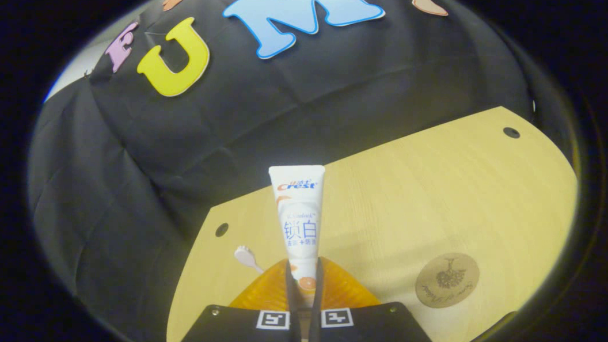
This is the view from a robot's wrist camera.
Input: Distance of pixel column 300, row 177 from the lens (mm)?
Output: 133 millimetres.
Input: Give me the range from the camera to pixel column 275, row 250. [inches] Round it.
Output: 14 inches.
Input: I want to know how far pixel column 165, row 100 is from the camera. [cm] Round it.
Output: 49 centimetres.
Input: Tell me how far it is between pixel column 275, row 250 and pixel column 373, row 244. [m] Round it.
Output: 0.20 metres.
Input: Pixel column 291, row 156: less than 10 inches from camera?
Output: No.
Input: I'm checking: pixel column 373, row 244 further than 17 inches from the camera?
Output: No.
